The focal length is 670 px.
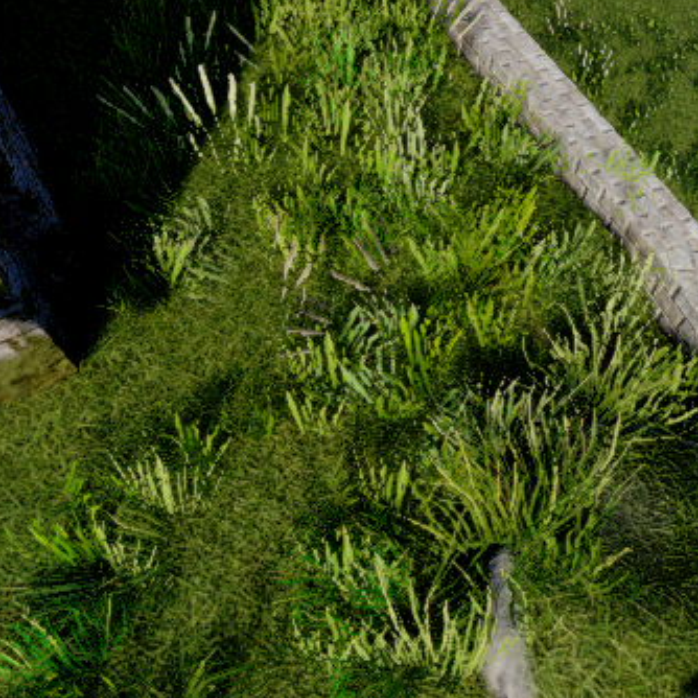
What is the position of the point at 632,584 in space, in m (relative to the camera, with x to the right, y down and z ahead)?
(1.41, 1.16, 3.23)

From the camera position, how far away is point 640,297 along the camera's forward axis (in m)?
4.84

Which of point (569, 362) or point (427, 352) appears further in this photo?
point (427, 352)

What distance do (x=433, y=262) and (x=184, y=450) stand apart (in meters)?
2.13

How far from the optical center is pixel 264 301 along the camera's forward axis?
4762 millimetres

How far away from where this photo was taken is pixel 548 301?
4635mm

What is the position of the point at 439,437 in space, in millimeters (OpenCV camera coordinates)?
(572, 530, 4082)

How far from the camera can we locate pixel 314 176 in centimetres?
483

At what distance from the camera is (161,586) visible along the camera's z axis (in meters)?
3.91

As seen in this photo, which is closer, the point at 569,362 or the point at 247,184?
the point at 569,362

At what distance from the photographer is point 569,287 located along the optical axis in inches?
186

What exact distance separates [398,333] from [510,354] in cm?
78

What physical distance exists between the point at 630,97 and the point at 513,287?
10630mm

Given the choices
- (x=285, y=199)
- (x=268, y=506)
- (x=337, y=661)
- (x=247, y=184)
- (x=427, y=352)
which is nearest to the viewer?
(x=337, y=661)

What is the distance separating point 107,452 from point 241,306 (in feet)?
4.31

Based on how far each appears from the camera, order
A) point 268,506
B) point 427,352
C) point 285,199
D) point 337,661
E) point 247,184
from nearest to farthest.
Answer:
point 337,661
point 268,506
point 427,352
point 285,199
point 247,184

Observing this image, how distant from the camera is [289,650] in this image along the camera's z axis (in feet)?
12.2

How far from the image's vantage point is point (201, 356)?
15.0 ft

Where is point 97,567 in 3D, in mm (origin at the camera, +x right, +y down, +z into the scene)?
(-1319, 1161, 3989)

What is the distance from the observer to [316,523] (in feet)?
13.2

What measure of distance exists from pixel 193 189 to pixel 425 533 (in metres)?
3.11

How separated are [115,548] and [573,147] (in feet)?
14.7

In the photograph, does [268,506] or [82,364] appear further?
[82,364]
